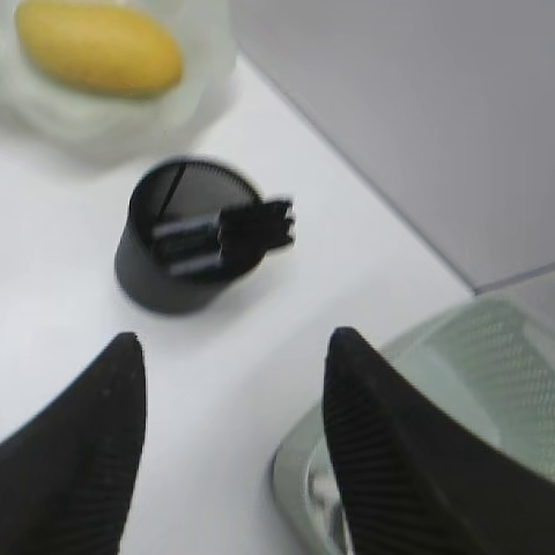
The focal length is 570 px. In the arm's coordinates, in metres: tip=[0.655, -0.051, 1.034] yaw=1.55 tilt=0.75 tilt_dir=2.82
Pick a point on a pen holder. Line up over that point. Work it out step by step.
Pen holder: at (185, 190)
Spot straight below the gripper: (124, 405)
Error right in the picture ≈ 0.026 m
Error up in the picture ≈ 0.129 m
Picture right, in the arm's axes = (cos(yaw), sin(yaw)) = (cos(1.55), sin(1.55)) = (0.021, 1.000)
Picture up, in the arm's axes = (-sin(yaw), cos(yaw)) = (-1.000, 0.021)
Move = error right × picture right + error up × picture up = 0.026 × (0.021, 1.000) + 0.129 × (-1.000, 0.021) = (-0.128, 0.029) m
Goal = tip + move = (0.655, -0.051) + (-0.128, 0.029) = (0.527, -0.022) m
Distance to move = √((-0.128)² + 0.029²) = 0.131 m
Lined up before moving (within 0.02 m)? 0.131 ≥ 0.02, so no
